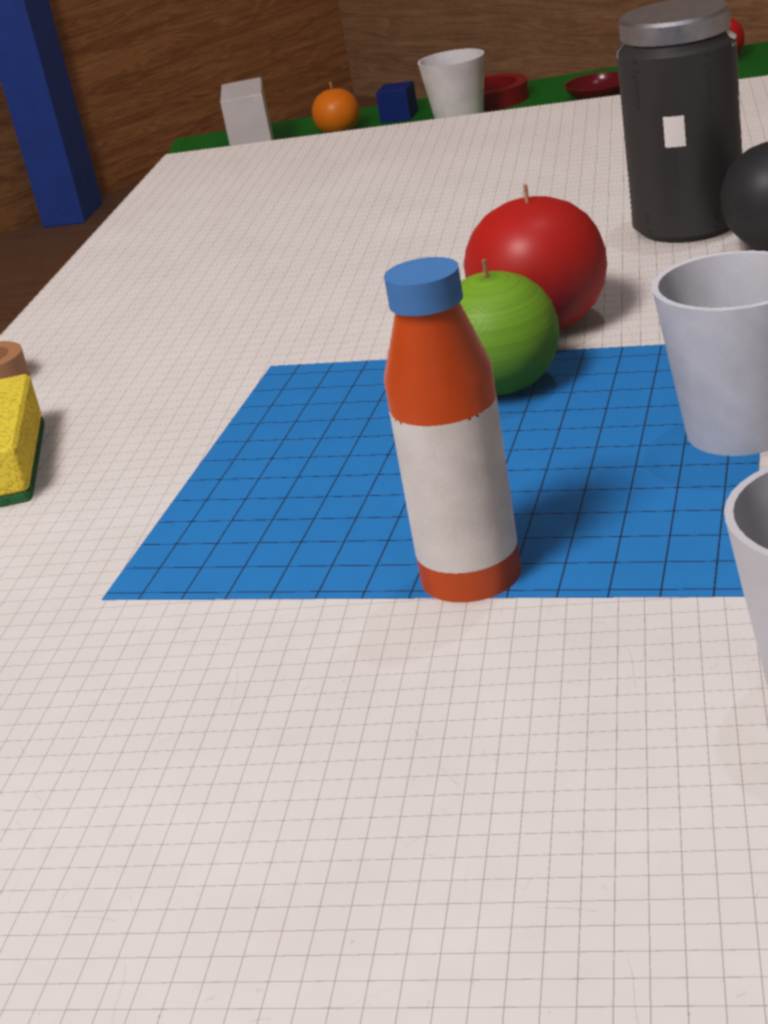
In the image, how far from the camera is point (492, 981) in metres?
0.450

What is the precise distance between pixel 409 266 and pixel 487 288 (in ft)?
0.634

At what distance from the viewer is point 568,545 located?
26.09 inches

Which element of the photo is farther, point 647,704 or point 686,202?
point 686,202

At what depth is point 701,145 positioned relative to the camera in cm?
93.2

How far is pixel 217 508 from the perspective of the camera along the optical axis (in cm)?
75.1

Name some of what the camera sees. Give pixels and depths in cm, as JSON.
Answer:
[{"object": "bottle", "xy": [448, 436], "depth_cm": 59.7}]

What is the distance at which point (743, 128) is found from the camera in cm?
116.8

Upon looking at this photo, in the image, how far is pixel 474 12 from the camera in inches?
153.10

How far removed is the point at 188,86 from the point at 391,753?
3.672 m

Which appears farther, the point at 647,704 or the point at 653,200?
the point at 653,200

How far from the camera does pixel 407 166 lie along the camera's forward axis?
1234mm

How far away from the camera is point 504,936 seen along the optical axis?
1.527ft

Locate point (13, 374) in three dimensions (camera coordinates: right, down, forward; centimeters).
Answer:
(-23.5, -8.7, 94.0)

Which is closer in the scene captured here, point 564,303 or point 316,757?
point 316,757

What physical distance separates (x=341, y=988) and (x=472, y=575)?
0.706ft

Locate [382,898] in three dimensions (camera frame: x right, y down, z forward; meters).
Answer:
(0.000, 0.128, 0.489)

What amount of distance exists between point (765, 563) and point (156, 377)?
51.6 cm
